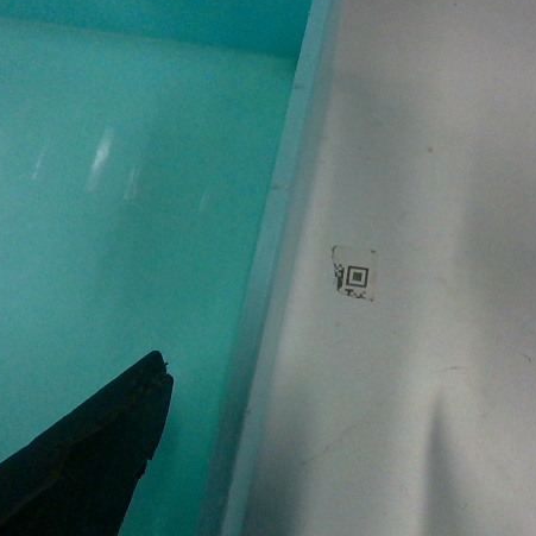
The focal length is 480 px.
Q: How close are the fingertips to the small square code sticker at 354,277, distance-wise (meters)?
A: 0.080
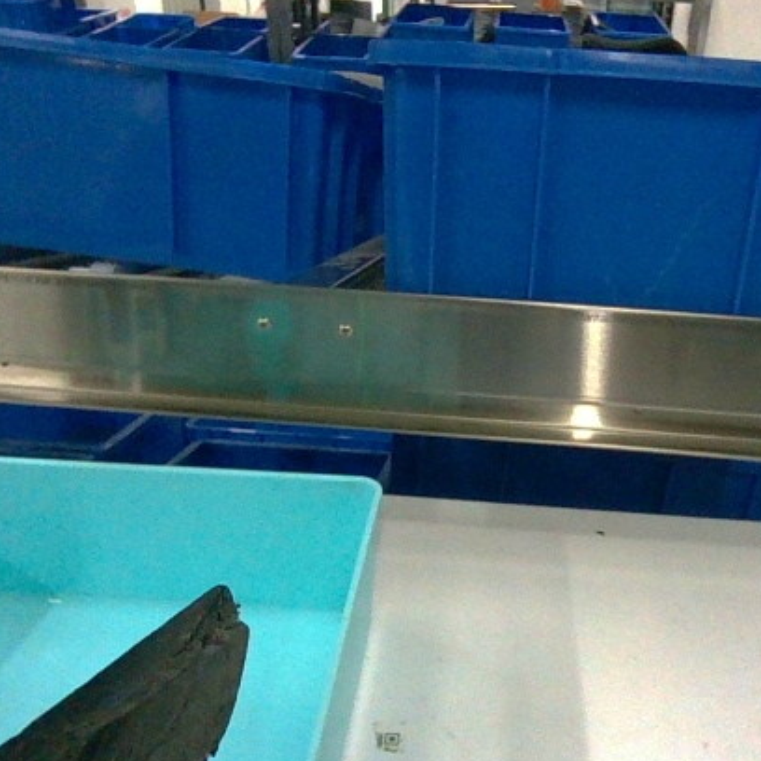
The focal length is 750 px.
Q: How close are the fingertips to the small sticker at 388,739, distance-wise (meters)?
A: 0.338
